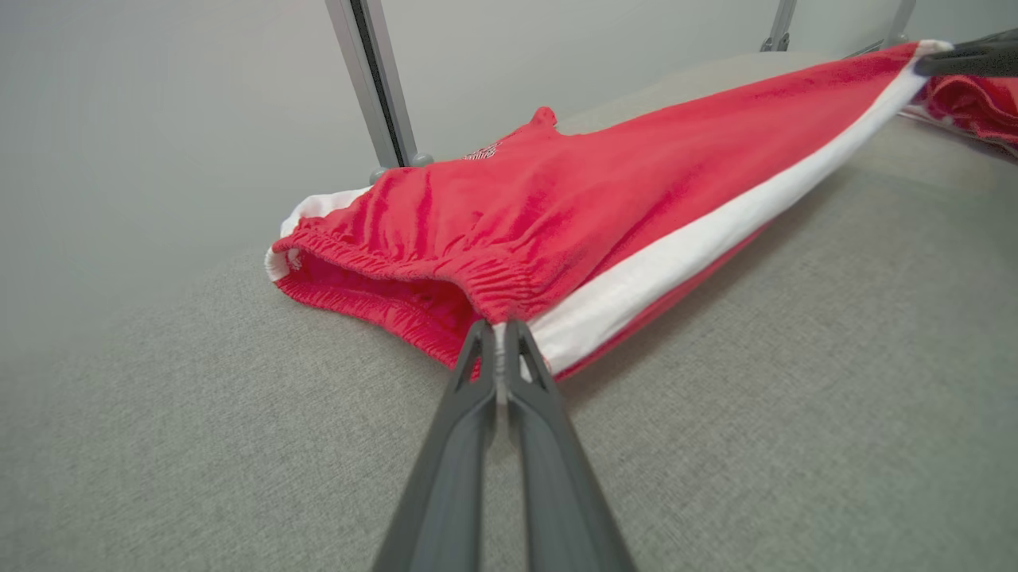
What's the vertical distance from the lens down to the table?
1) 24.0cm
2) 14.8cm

2)

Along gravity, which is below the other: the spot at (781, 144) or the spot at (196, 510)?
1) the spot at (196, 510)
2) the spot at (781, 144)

1)

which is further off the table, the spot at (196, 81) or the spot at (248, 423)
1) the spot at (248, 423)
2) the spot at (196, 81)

2)

